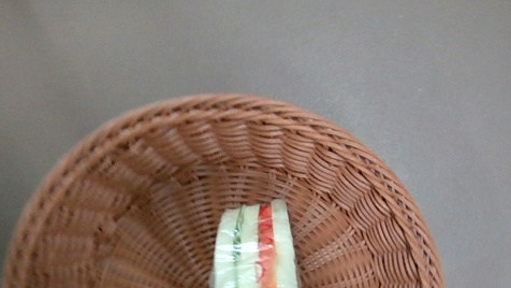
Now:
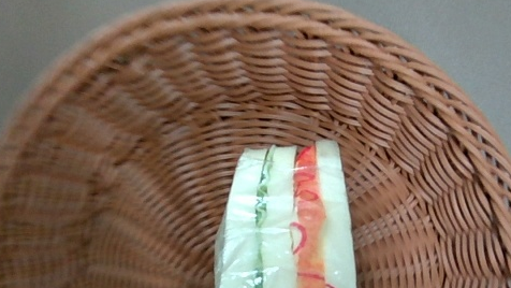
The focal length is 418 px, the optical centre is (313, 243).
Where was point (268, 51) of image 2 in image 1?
[236, 132]
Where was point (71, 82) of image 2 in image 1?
[84, 164]
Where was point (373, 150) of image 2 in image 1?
[318, 195]
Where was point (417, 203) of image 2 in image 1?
[354, 232]
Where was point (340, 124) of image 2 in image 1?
[292, 177]
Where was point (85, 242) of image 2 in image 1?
[93, 283]
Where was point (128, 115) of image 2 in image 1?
[125, 181]
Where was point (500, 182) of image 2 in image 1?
[409, 218]
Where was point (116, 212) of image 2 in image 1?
[117, 256]
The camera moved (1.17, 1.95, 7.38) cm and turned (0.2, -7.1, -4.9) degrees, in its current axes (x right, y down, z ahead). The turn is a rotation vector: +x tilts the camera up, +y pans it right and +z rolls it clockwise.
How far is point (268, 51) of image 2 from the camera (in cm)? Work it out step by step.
Same point in image 1: (236, 132)
Lens distortion: small
Without the rotation = (236, 132) rotated by (-0.2, 7.1, 4.9) degrees = (298, 131)
Parallax in y = 131 - 51 = 80 px
Pixels from centre = 131 - 243 = -112 px
Depth = (focal length * move down - pixels from centre * move ahead) / parallax = (418 * 1.95 - (-112) * 7.38) / 80 = (815.1 - (-826.56)) / 80 = 1641.66 / 80 = 20.5 cm
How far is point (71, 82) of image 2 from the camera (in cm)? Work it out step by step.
Same point in image 1: (84, 164)
Lens distortion: small
Without the rotation = (84, 164) rotated by (-0.2, 7.1, 4.9) degrees = (154, 154)
Parallax in x = 154 - 71 = 83 px
Pixels from centre = 154 - 313 = -159 px
Depth = (focal length * move right - pixels from centre * move ahead) / parallax = (418 * 1.17 - (-159) * 7.38) / 83 = (489.06 - (-1173.42)) / 83 = 1662.48 / 83 = 20.0 cm
